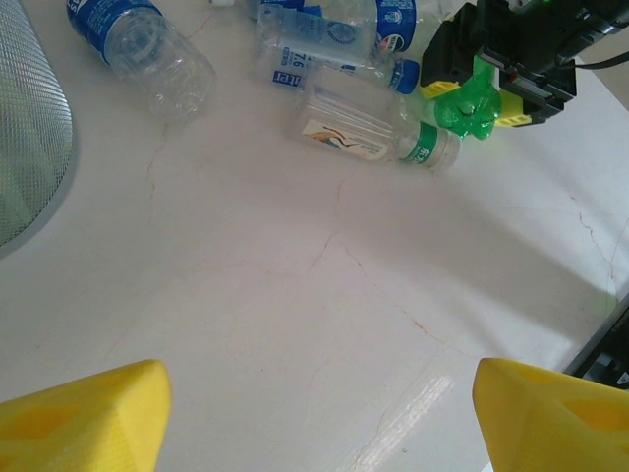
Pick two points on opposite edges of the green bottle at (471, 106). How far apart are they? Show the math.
Physical size ≈ 5.8 cm
Edges: (447, 130), (493, 85)
Size in pixels = √((493 - 447)² + (130 - 85)²) = 64 px
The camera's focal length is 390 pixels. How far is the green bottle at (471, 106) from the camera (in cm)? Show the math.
Depth = focal length · physical size / size in pixels = 390 · 5.8 / 64 = 35.3 cm
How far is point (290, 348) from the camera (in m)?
0.31
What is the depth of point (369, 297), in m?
0.34
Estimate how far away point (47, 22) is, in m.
0.35
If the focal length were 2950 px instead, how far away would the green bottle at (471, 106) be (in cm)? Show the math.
Depth = focal length · physical size / size in pixels = 2950 · 5.8 / 64 = 267.3 cm
